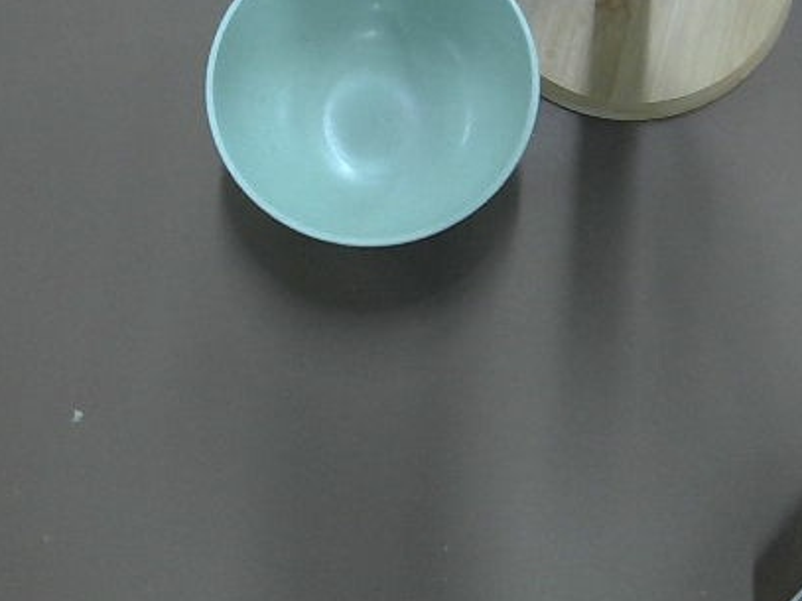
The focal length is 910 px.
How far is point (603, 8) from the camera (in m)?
0.41
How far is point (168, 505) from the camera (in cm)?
39.3
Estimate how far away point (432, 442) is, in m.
0.39
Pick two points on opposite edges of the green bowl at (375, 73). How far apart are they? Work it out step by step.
Actual span ~ 13.4 cm
Edge pixels: (207, 86), (538, 86)
Apparent span = 538 - 207 = 331 px
